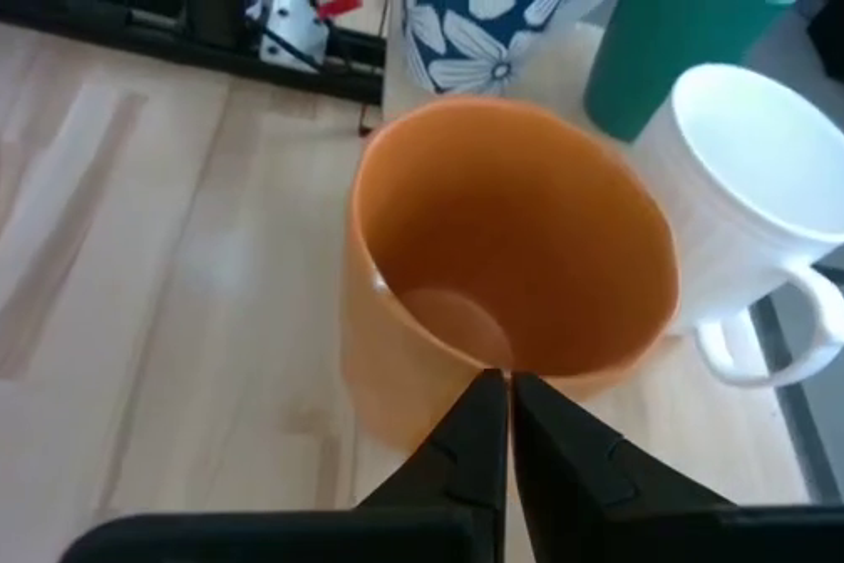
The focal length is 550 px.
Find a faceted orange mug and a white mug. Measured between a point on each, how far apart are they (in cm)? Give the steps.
Faceted orange mug: at (513, 275), depth ≈ 18.5 cm
White mug: at (759, 181), depth ≈ 18.4 cm
Gap in the image plane ≈ 9.0 cm
Depth gap = 18.5 - 18.4 = 0.1 cm
Distance = sqrt(gap in the image plane^2 + depth gap^2) = sqrt(9.0^2 + 0.1^2) = 9.0 cm
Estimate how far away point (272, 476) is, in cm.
31.1
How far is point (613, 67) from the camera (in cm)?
29.6
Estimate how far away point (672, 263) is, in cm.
13.9
